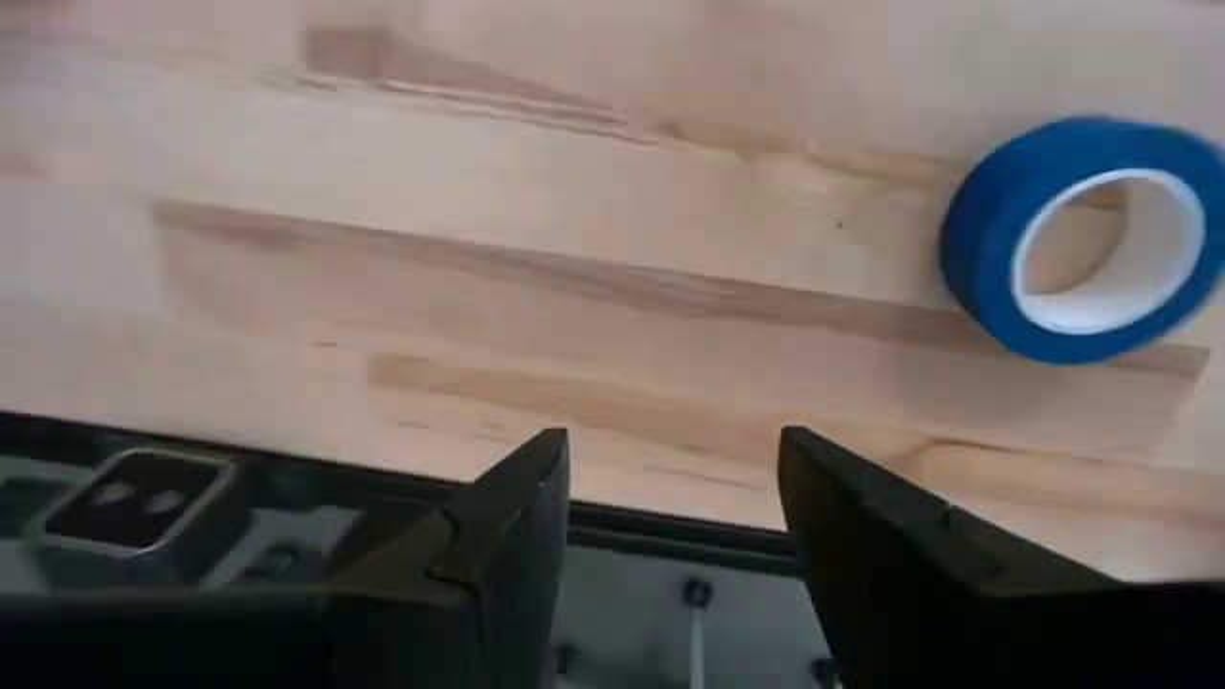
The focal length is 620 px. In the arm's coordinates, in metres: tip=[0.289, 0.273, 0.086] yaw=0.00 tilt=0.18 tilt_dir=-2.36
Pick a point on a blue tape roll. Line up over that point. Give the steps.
Blue tape roll: at (1082, 211)
Where the gripper would land: (696, 260)
Gap right in the picture ≈ 0.109 m
Gap up in the picture ≈ 0.019 m
Picture right, in the arm's axes = (cos(yaw), sin(yaw)) = (cos(0.00), sin(0.00)) = (1.000, 0.000)
Picture up, in the arm's axes = (-sin(yaw), cos(yaw)) = (0.000, 1.000)
Move = gap right * picture right + gap up * picture up = 0.109 * (1.000, 0.000) + 0.019 * (0.000, 1.000) = (0.109, 0.019) m
Target = tip + move = (0.289, 0.273) + (0.109, 0.019) = (0.398, 0.292) m
Length of the move = sqrt(0.109^2 + 0.019^2) = 0.111 m
Lined up before the move (within 0.02 m)? 0.111 >= 0.02, so no
